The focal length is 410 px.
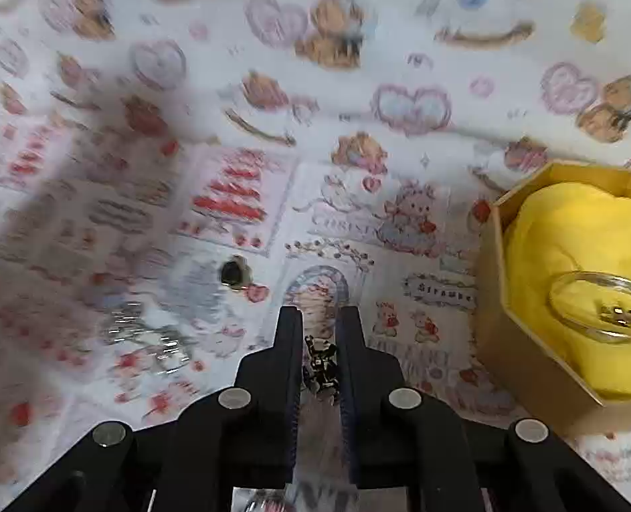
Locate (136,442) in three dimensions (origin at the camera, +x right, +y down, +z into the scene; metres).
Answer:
(-0.035, 0.037, 0.070)

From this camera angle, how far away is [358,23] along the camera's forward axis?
0.146 m

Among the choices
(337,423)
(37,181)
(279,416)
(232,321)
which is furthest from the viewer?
(37,181)

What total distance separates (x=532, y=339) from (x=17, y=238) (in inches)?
10.13

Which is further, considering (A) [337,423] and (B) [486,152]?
(B) [486,152]

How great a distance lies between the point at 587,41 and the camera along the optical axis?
0.395 feet

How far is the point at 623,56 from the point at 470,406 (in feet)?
0.512

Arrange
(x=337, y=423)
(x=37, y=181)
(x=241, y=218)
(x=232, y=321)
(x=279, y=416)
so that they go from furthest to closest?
(x=37, y=181) > (x=241, y=218) > (x=232, y=321) > (x=337, y=423) > (x=279, y=416)

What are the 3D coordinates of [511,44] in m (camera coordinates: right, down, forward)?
(0.079, -0.082, 0.134)

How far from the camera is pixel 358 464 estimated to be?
0.227ft

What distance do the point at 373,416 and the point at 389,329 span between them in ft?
0.294

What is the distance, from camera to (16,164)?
0.239m

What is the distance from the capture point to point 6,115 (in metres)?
0.251

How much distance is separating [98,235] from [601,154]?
0.259 m

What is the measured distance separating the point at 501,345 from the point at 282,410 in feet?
0.310

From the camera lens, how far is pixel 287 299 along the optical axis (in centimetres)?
17.7

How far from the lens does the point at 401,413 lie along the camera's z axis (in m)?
0.076

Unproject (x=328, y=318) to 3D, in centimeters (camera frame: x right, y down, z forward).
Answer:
(0.5, 2.6, 16.8)

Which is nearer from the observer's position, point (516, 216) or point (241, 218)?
point (516, 216)

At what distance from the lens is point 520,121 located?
16.1 cm

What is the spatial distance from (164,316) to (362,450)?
0.125m

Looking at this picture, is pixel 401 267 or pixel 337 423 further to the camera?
pixel 401 267

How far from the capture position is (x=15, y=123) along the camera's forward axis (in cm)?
25.5
